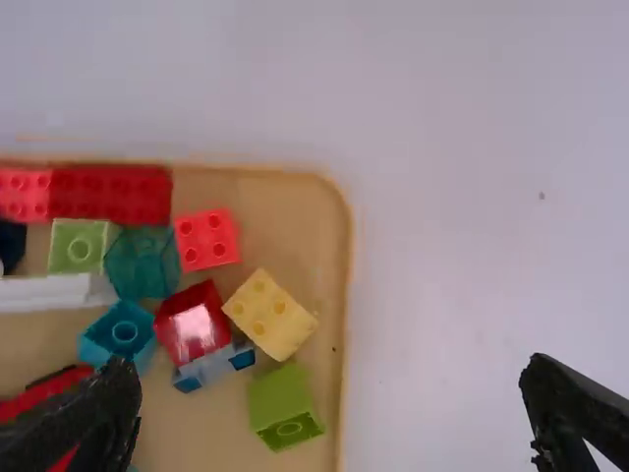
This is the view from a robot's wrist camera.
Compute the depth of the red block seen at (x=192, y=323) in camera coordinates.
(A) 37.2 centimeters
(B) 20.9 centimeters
(B) 20.9 centimeters
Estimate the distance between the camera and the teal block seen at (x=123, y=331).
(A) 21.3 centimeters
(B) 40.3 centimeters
(A) 21.3 centimeters
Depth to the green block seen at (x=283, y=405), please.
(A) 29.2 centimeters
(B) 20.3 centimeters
(B) 20.3 centimeters
